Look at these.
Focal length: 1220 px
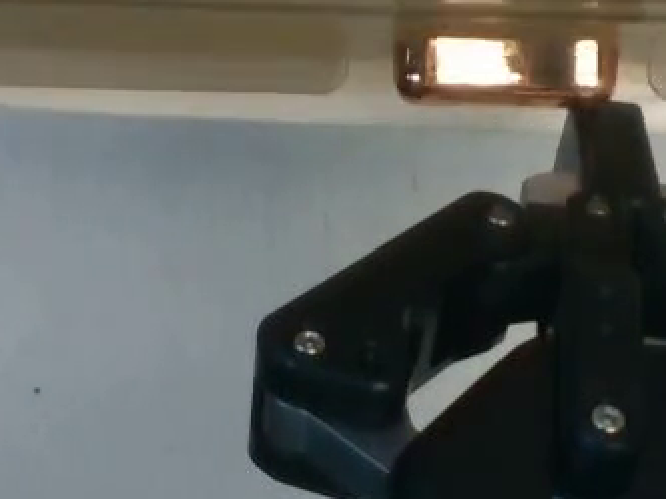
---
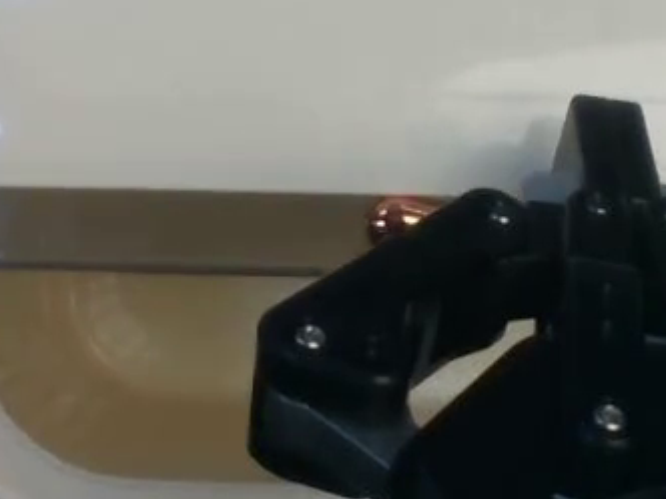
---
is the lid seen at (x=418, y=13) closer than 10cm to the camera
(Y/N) N
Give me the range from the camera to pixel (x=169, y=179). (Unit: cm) about 29.5cm
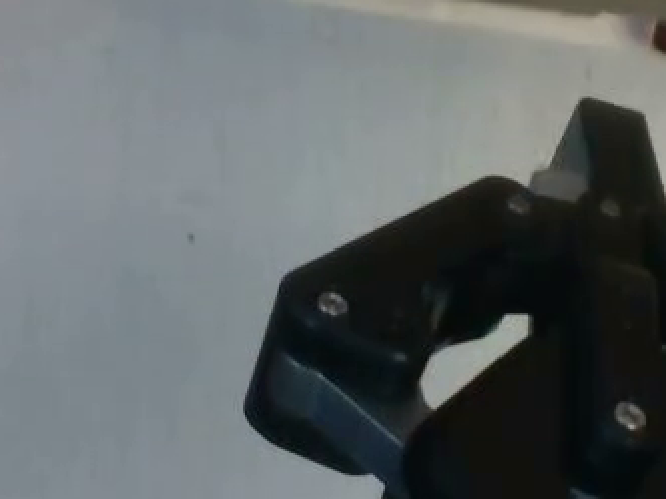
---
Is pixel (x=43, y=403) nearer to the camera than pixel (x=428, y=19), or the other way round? pixel (x=428, y=19)
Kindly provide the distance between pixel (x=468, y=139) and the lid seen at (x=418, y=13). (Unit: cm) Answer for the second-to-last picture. about 3.2cm
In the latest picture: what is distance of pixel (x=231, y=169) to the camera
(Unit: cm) about 49.0cm
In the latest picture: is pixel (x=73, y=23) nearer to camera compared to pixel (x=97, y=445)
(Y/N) Y
